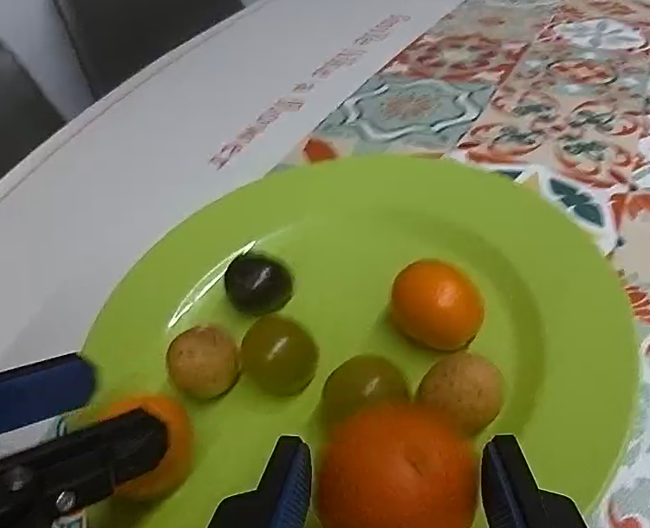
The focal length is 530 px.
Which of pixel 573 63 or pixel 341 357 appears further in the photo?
pixel 573 63

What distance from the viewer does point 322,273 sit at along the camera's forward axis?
0.234 m

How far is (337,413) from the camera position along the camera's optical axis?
0.166 m

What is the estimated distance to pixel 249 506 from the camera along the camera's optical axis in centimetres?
8.7

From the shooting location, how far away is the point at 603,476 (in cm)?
12.6

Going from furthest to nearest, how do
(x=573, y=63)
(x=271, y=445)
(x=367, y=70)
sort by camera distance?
(x=367, y=70) → (x=573, y=63) → (x=271, y=445)

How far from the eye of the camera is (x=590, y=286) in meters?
0.179

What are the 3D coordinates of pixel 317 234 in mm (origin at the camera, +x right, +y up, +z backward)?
(-4, 14, -250)

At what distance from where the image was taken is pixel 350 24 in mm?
497

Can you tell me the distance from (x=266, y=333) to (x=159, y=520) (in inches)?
2.95

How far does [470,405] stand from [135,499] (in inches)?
4.57

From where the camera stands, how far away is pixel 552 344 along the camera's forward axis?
17.1 centimetres

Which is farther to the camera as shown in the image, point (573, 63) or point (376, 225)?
point (573, 63)

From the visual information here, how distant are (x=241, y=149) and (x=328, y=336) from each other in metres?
0.185

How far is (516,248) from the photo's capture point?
8.13 inches

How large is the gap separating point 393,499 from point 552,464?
0.227ft

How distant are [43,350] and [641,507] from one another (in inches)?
11.01

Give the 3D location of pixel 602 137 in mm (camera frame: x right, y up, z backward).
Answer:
(160, 78, -278)

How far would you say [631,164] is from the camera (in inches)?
9.98

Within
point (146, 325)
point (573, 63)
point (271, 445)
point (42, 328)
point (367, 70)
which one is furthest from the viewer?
point (367, 70)

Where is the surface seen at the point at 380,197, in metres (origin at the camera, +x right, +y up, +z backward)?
(0.026, 0.031, -0.249)

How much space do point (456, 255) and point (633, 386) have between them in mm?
96
